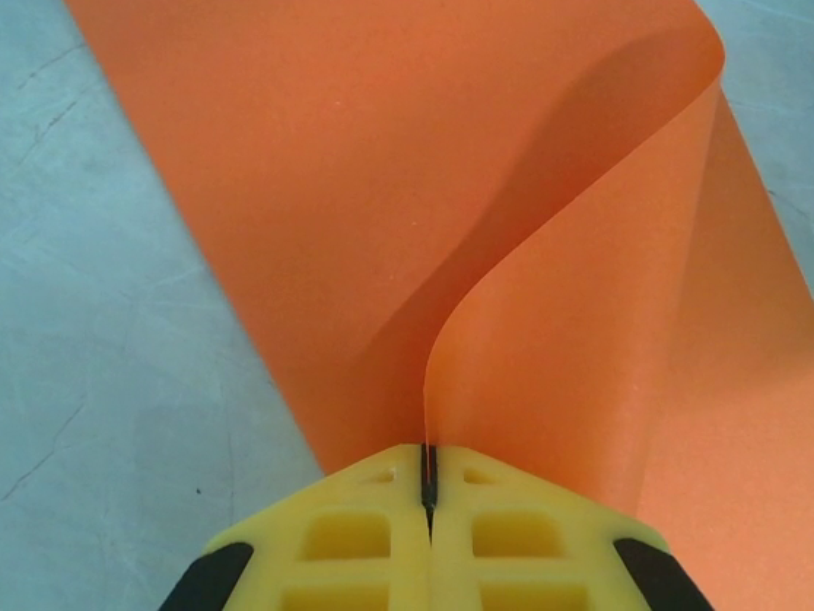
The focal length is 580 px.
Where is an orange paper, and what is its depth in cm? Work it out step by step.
Position in the image: (432, 133)
Opposite edges: (258, 347), (721, 96)
Size in pixels = sqrt((721 - 258)^2 + (347 - 96)^2) = 527 px
True size: about 9.4 cm
Distance = focal length * true size / size in pixels = 580 * 9.4 / 527 = 10.3 cm
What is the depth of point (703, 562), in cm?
10.6
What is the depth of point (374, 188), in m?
0.093
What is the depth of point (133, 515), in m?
0.087
